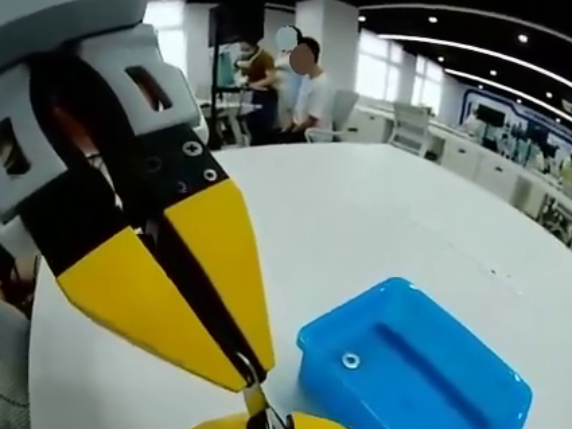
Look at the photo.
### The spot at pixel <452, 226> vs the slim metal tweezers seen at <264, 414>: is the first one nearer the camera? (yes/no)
no

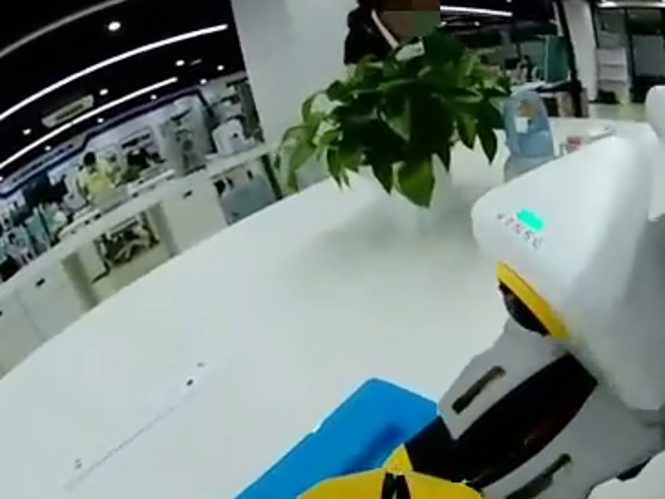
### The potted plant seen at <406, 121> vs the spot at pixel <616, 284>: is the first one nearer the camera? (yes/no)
no

